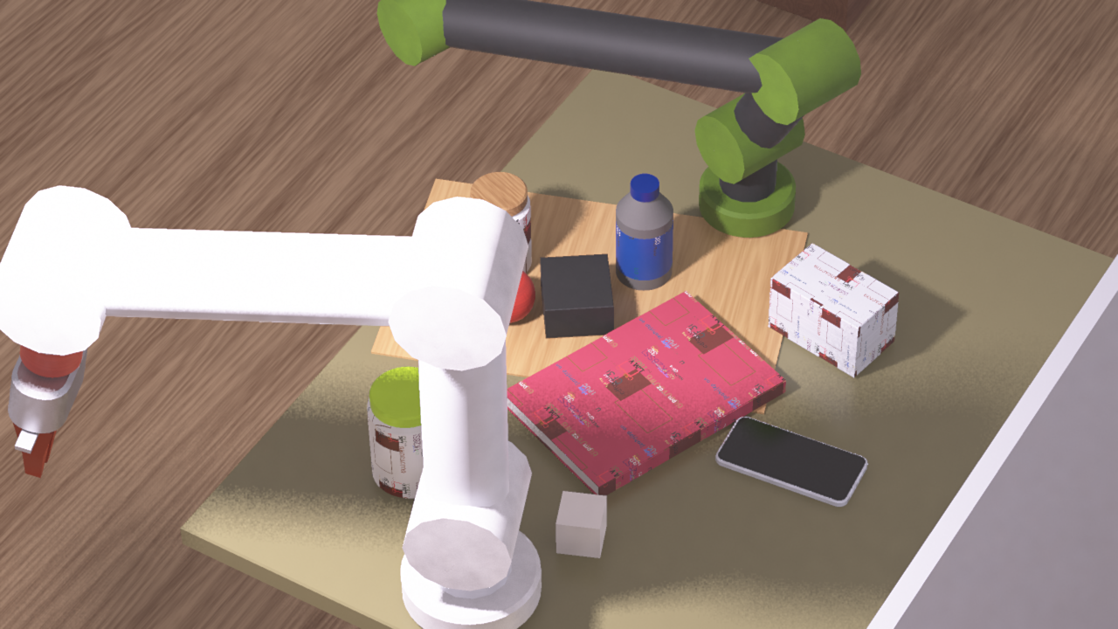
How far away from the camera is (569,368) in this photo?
3096mm

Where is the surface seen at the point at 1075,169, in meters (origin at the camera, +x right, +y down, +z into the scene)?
(0.763, -0.215, 4.491)

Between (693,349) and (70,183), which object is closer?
(693,349)

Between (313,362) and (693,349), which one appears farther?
(313,362)

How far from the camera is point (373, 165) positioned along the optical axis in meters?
4.51

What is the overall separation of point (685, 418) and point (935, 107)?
166.2cm

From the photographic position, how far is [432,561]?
2808 millimetres

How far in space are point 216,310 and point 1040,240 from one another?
3.342 feet

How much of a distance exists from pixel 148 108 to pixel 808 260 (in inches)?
68.74

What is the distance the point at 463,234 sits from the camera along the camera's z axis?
2594 millimetres

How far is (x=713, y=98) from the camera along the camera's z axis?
4612mm

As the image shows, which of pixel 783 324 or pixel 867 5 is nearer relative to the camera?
pixel 783 324

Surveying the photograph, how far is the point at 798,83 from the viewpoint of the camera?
9.924 ft

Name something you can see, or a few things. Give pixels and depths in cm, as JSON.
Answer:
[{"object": "box", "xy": [832, 309], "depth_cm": 307.3}]

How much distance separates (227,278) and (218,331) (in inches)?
65.54

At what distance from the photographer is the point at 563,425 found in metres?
3.04

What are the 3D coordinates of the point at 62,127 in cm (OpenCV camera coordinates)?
(-74.9, -28.3, 458.3)

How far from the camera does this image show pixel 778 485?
300.3 cm
